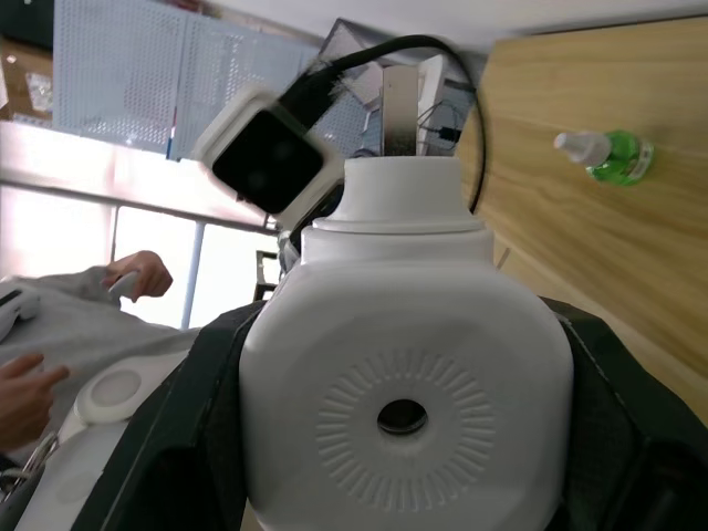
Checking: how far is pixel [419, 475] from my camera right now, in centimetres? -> 7.5 centimetres
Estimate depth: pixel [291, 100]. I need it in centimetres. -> 19.2 centimetres
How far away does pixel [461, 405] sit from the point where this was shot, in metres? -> 0.072 metres
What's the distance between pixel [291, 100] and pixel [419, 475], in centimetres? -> 16.5 centimetres
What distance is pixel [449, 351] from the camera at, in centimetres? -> 7.0 centimetres
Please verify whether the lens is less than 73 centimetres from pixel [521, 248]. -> Yes
